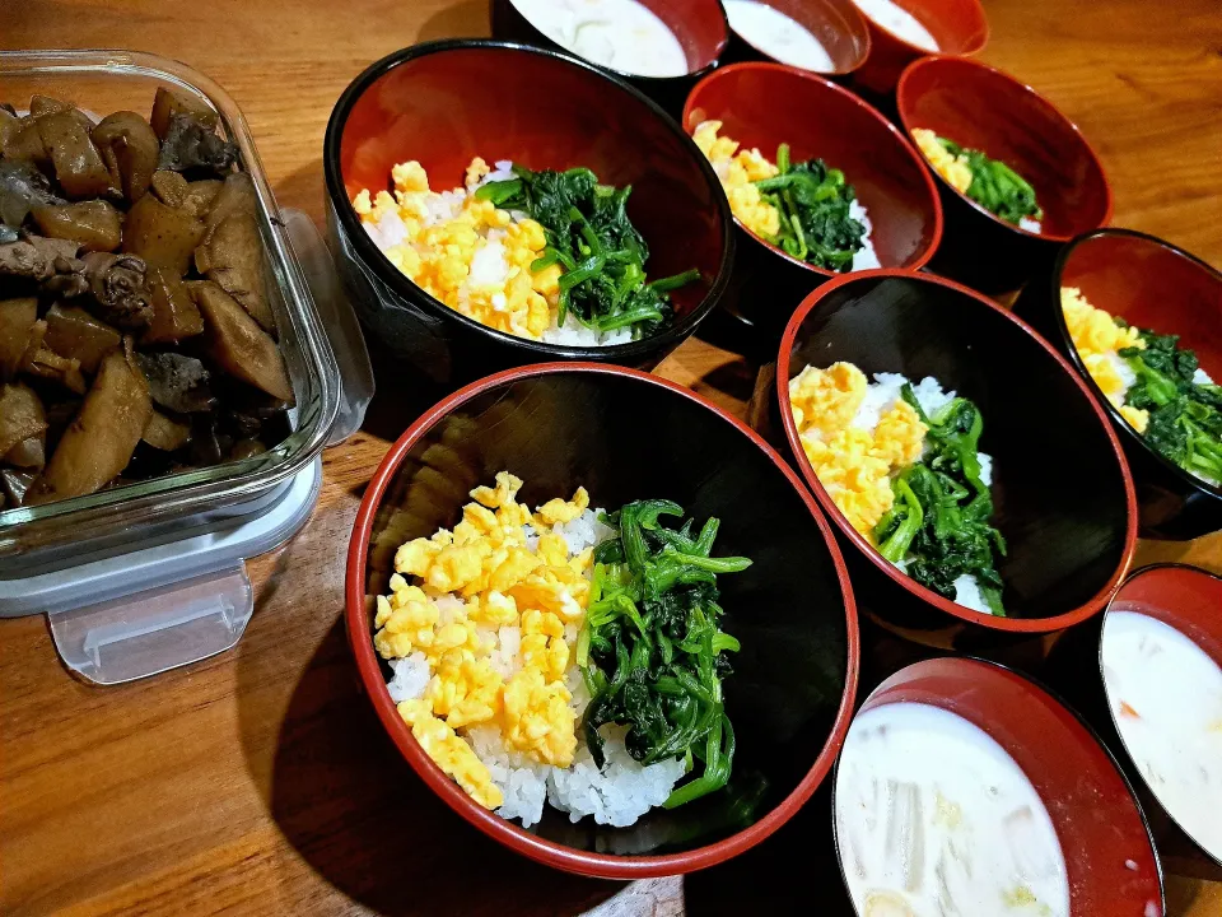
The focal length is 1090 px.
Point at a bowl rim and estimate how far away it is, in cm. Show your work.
Location: (451, 787)
Opposite edges: (382, 462), (772, 833)
Size in the image = √((772 - 382)² + (833 - 462)²) = 538 px
Physical size ≈ 11.1 cm
Distance = focal length · physical size / size in the image = 1090 · 11.1 / 538 = 22.5 cm
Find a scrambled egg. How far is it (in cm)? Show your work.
Location: (474, 624)
Opposite edges: (479, 803), (502, 471)
Size in the image = √((502 - 479)² + (803 - 471)²) = 333 px
Physical size ≈ 7.9 cm
Distance = focal length · physical size / size in the image = 1090 · 7.9 / 333 = 25.9 cm
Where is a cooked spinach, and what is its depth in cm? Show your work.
Location: (661, 646)
Opposite edges: (646, 501), (674, 806)
Size in the image = √((674 - 646)² + (806 - 501)²) = 306 px
Physical size ≈ 7.6 cm
Distance = focal length · physical size / size in the image = 1090 · 7.6 / 306 = 27.1 cm
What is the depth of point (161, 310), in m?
0.24
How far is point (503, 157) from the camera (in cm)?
36.7
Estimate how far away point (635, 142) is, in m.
0.35
